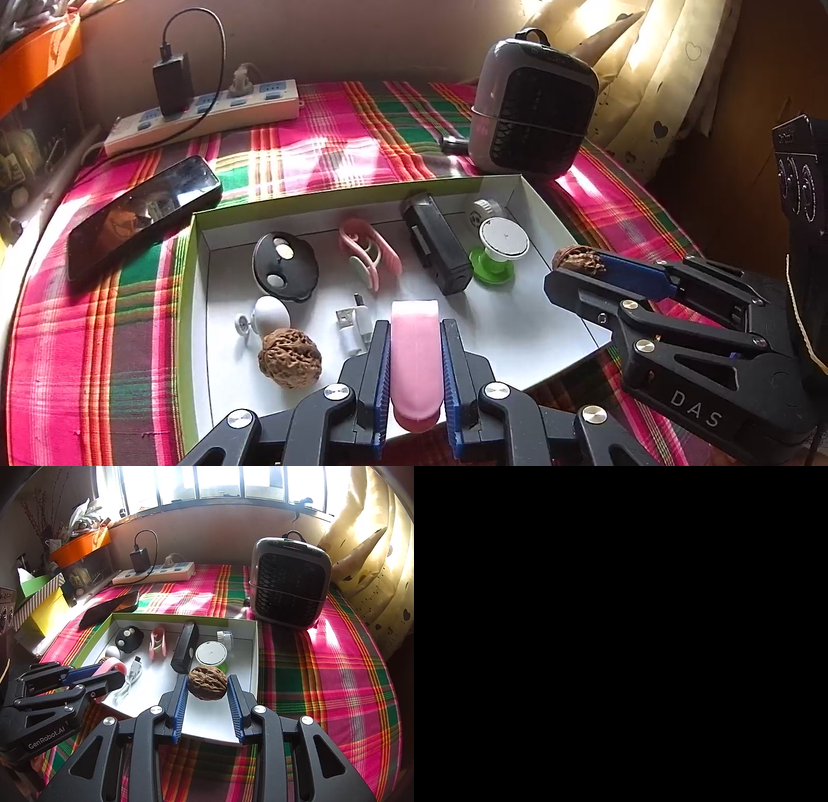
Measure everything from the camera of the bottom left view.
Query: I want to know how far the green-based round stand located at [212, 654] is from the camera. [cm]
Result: 16.9 centimeters.
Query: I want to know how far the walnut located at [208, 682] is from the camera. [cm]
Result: 10.5 centimeters.
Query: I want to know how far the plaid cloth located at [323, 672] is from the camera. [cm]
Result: 17.0 centimeters.
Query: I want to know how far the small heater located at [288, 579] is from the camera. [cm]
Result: 17.7 centimeters.
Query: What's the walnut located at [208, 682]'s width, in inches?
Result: 1.1 inches.
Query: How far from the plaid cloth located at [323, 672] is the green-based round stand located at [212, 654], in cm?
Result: 15.6 centimeters.
